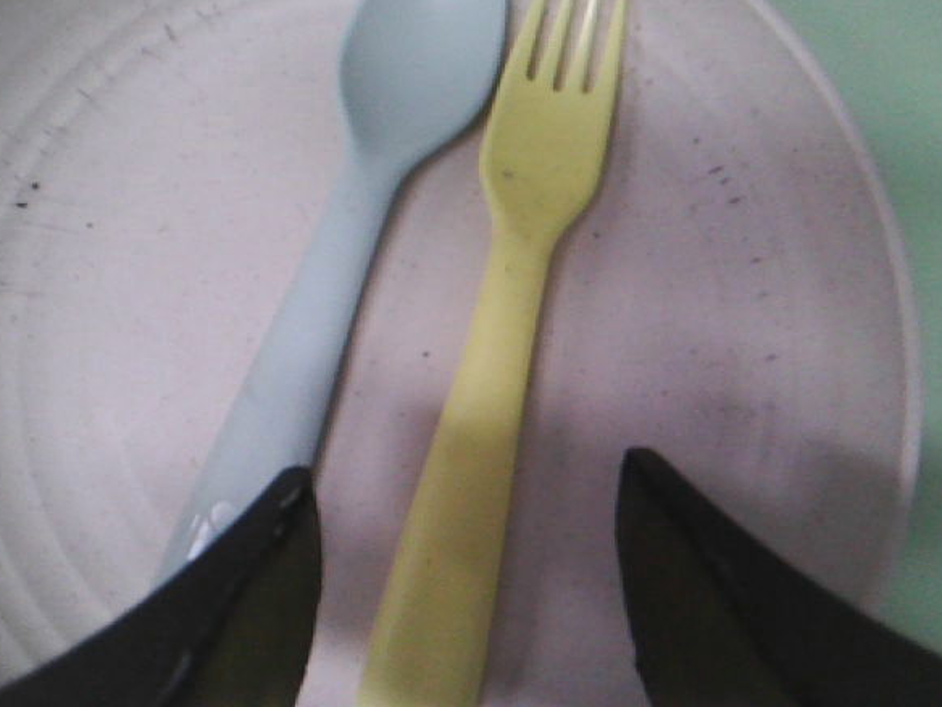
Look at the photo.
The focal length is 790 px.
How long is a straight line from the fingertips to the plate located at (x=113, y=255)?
The plate located at (x=113, y=255) lies roughly 10.1 centimeters from the fingertips.
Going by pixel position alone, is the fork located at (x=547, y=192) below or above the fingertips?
The fork located at (x=547, y=192) appears above the fingertips in the image.
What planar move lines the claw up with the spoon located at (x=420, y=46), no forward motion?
Before approaching the spoon located at (x=420, y=46), the arm must first move 1.2 centimeters to the left and 6.2 centimeters up.
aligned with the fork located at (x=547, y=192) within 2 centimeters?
no
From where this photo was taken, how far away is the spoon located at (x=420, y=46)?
Seen from the camera, the spoon located at (x=420, y=46) lies at a depth of 16.6 centimeters.
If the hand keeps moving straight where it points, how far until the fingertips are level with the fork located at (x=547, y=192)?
Along the gripper's pointing direction, the fork located at (x=547, y=192) lies ahead of the fingertips by 6.3 centimeters.
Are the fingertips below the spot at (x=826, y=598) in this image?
No.
